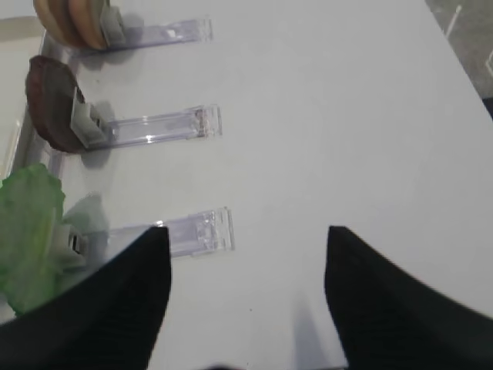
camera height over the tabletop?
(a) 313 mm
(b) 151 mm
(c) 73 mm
a
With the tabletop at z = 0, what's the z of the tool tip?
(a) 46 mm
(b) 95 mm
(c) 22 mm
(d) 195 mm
d
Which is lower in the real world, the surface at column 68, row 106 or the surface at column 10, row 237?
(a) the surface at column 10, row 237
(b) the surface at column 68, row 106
b
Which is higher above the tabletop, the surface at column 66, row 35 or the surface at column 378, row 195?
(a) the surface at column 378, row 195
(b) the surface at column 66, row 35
b
